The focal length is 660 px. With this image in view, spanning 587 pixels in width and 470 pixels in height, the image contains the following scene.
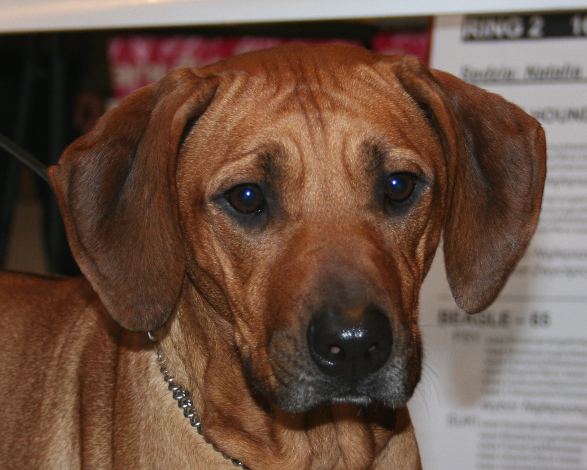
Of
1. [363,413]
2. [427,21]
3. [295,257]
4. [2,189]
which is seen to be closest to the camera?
[295,257]

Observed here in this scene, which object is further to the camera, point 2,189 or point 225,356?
point 2,189

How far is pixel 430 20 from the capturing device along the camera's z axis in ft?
12.5

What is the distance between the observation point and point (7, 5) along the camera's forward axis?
329cm

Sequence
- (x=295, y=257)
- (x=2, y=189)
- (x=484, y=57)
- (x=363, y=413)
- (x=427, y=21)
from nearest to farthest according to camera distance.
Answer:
(x=295, y=257) → (x=363, y=413) → (x=484, y=57) → (x=2, y=189) → (x=427, y=21)

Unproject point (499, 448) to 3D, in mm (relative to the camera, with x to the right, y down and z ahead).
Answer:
(1188, 1231, 3812)

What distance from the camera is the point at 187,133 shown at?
2217 mm

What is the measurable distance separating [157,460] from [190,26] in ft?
10.5

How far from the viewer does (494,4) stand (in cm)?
309

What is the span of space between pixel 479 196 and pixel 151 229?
43.5 inches

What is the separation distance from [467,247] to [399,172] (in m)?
0.41

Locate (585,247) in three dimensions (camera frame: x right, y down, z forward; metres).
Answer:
(1.59, 0.07, 3.61)

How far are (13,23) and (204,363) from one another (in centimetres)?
215

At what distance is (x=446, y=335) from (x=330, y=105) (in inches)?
84.7

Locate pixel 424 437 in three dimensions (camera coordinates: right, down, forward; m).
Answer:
(0.77, 1.20, 3.91)

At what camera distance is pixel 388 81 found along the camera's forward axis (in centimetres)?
228

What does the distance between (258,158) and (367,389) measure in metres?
0.74

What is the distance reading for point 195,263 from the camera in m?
2.16

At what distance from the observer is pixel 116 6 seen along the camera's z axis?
10.7 ft

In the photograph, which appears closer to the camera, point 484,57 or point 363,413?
point 363,413

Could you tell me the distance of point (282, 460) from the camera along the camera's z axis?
216 cm

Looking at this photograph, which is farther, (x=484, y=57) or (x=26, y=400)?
(x=484, y=57)

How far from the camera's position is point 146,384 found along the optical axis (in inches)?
86.9
